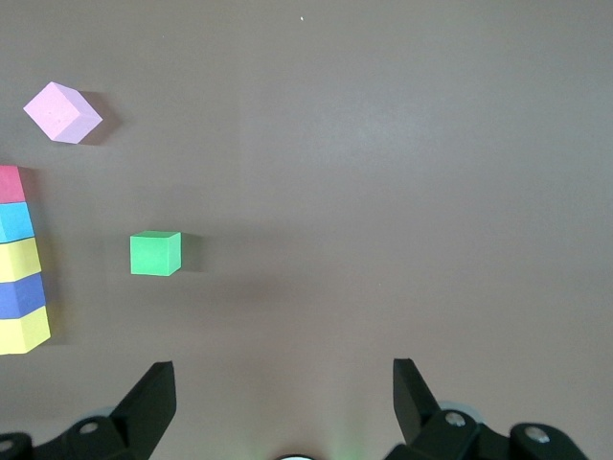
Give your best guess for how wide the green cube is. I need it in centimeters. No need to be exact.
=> 8
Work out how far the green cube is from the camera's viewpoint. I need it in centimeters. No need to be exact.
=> 57
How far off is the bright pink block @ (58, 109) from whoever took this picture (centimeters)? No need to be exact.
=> 54
